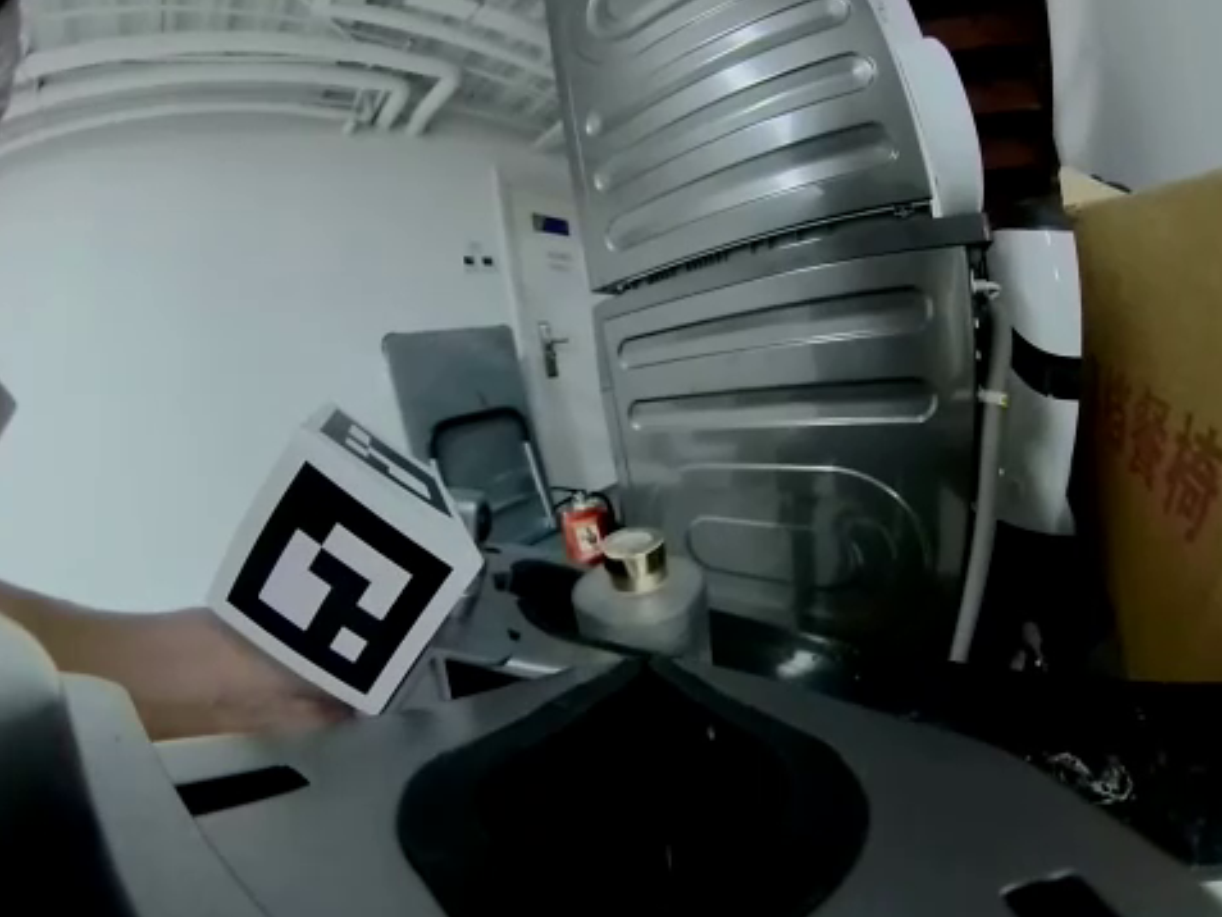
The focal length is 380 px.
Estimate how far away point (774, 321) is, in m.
0.411
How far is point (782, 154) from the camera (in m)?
0.339
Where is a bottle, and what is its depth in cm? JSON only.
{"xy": [641, 600], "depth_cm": 16.5}
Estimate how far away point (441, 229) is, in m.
1.606
